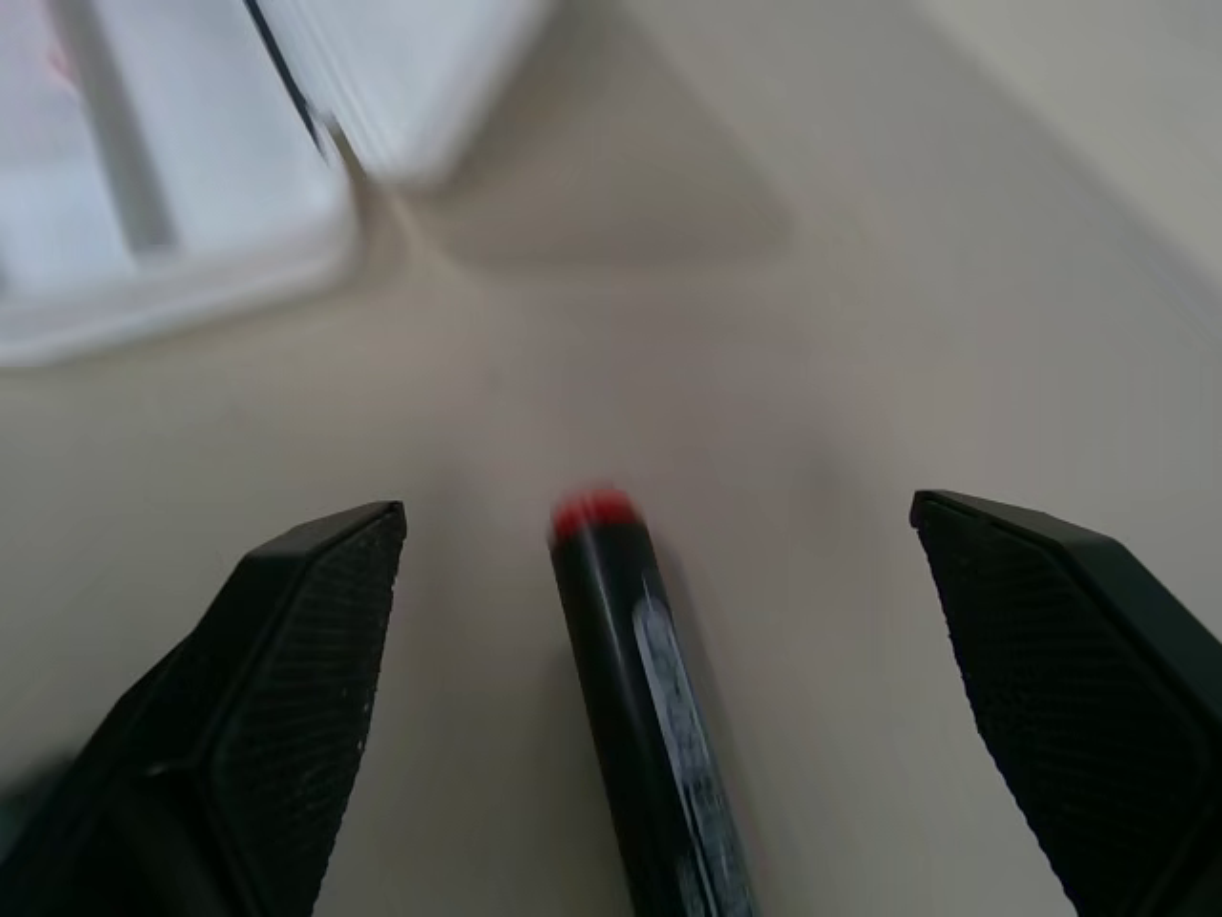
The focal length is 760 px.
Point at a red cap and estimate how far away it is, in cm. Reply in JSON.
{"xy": [604, 505], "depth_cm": 13.6}
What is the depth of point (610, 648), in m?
0.124
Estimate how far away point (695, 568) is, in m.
0.145
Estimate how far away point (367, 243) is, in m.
0.174
